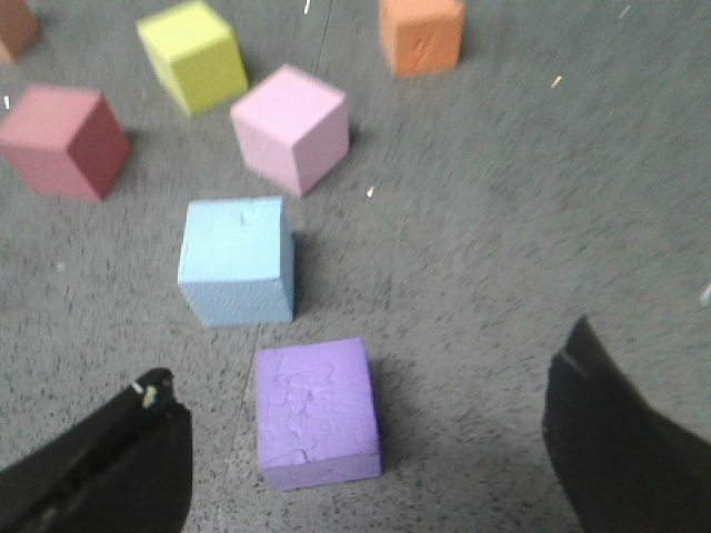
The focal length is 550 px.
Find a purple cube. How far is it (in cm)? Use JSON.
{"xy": [317, 424], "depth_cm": 27.0}
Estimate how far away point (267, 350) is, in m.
0.291
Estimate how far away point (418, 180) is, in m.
0.429
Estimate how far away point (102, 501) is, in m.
0.083
